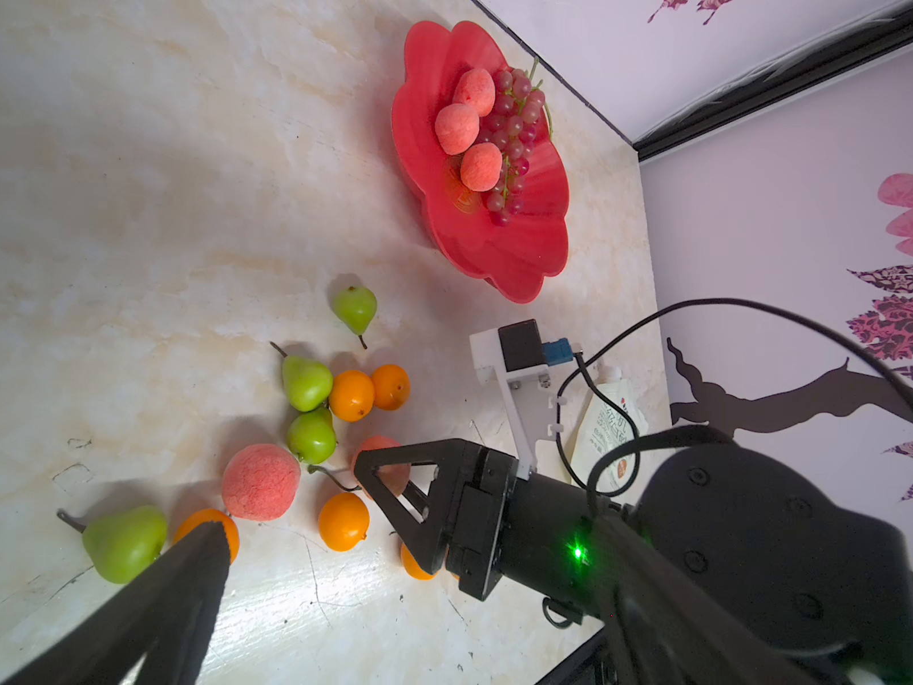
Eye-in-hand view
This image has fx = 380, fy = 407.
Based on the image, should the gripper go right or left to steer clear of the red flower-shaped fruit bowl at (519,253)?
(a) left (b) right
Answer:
a
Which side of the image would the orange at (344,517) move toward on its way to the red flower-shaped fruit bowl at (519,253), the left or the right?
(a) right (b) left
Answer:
a
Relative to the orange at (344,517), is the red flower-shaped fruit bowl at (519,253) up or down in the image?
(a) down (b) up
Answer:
b
